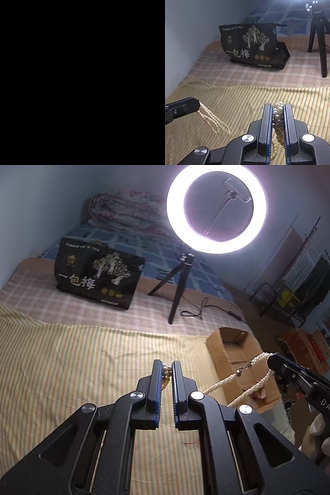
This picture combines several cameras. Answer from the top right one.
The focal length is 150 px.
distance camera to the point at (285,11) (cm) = 81.4
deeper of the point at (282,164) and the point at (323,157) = point at (282,164)
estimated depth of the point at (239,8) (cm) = 91.8
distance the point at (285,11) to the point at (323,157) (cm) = 89.5
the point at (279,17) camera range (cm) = 77.7
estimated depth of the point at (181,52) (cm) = 62.1
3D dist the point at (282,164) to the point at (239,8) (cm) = 91.8
